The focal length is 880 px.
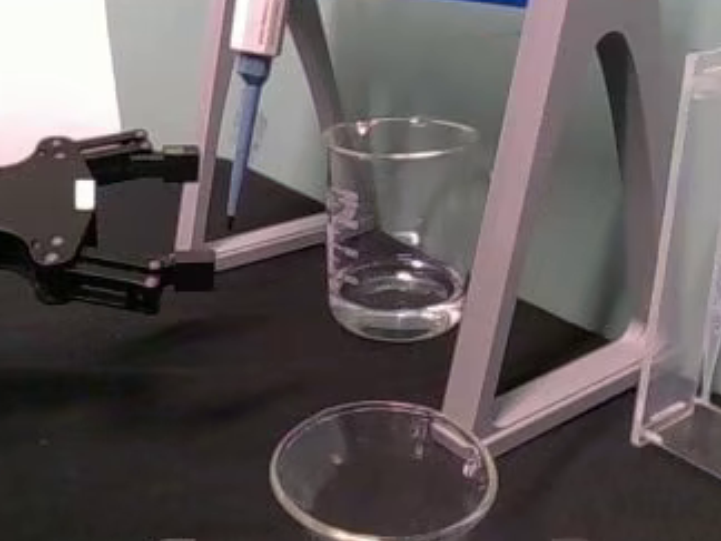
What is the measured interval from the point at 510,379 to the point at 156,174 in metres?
0.22

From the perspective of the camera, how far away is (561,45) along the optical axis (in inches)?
14.23

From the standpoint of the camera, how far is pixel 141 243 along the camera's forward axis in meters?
0.67

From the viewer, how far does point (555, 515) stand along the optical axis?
378mm

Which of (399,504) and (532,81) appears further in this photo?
(532,81)

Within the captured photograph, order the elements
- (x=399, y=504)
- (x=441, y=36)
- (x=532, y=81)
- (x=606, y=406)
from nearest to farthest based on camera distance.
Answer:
(x=399, y=504) < (x=532, y=81) < (x=606, y=406) < (x=441, y=36)

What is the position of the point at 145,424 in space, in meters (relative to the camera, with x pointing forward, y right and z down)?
(0.444, -0.110, 0.079)

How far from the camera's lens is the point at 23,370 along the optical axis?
0.49 m

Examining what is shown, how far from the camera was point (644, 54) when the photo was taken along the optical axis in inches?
15.57

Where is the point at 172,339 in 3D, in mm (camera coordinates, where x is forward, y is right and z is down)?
(524, -113, 42)

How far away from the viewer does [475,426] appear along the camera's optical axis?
40.8 centimetres

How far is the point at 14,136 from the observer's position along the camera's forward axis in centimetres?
103.8

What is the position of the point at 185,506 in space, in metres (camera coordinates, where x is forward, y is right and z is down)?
(0.385, -0.078, 0.105)

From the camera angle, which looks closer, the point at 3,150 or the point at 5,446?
the point at 5,446

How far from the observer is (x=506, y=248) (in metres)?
0.38

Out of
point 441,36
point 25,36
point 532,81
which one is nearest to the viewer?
point 532,81

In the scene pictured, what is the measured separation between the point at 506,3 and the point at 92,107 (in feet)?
2.61

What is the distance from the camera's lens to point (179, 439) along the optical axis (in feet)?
1.42

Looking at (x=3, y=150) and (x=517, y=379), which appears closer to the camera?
(x=517, y=379)

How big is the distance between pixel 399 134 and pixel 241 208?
8.83 inches

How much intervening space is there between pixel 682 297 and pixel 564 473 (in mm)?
98

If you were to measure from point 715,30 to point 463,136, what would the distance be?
0.15 metres

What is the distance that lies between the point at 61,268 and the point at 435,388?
0.696ft
